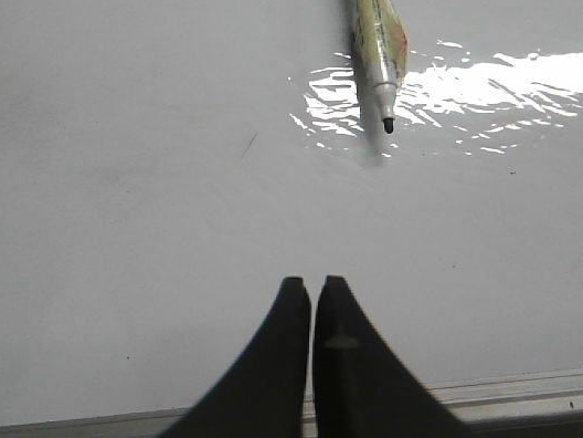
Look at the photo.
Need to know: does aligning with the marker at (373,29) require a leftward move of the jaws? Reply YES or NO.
NO
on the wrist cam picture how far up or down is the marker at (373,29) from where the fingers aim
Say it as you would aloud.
up: four centimetres
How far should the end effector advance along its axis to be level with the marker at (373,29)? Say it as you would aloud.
twenty centimetres
